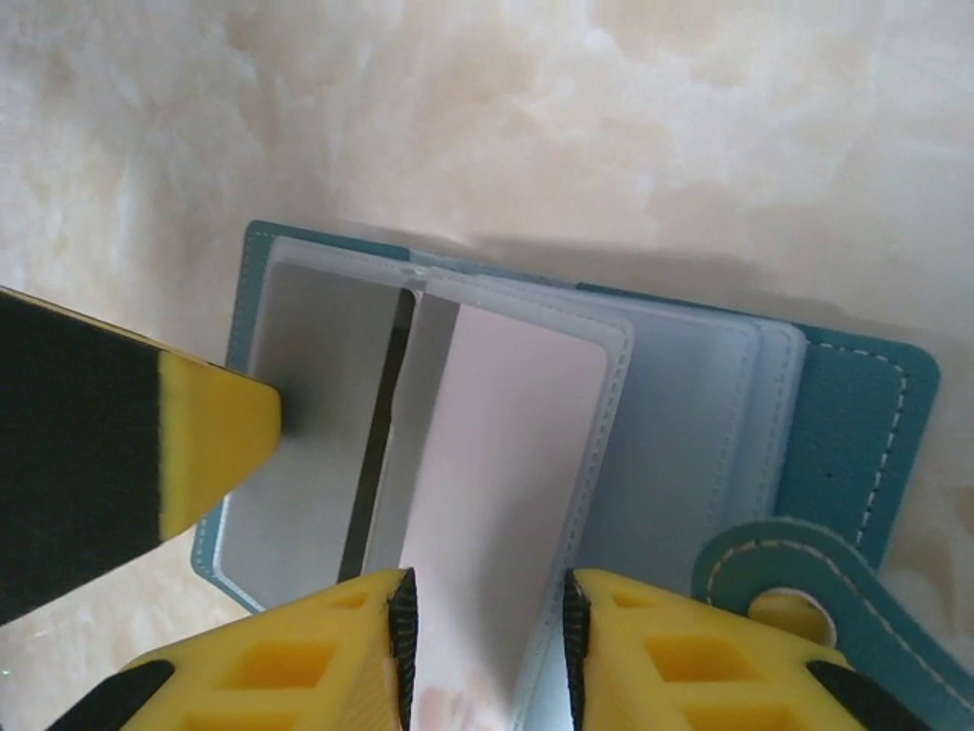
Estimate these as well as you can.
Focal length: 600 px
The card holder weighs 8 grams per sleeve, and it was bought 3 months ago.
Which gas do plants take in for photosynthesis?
Plants take in carbon dioxide for photosynthesis.
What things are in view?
An open teal card holder with clear plastic sleeves, a marbled surface, yellow and black gripper fingers, and a black and yellow object at the left edge.
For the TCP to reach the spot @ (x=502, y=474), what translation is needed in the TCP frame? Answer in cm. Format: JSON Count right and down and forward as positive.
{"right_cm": 0.2, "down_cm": -0.9, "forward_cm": 2.1}
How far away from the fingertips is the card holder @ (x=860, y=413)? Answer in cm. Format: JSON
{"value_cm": 6.3}
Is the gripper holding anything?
No, the gripper's fingers are open with nothing gripped between them.
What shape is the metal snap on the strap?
Round, like a disc
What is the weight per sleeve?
The card holder weighs 8 grams per sleeve.
